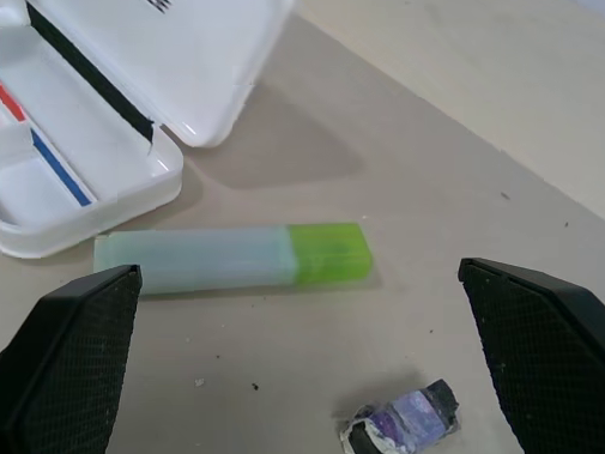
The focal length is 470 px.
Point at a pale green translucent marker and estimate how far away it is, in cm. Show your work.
Pixel: (181, 261)
Opposite edges: (95, 264), (370, 254)
Size in pixels = √((370 - 95)² + (264 - 254)²) = 275 px
Physical size ≈ 10.8 cm
Depth = focal length · physical size / size in pixels = 470 · 10.8 / 275 = 18.5 cm
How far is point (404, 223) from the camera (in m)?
0.23
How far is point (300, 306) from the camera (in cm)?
19.2
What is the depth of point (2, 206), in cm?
19.7
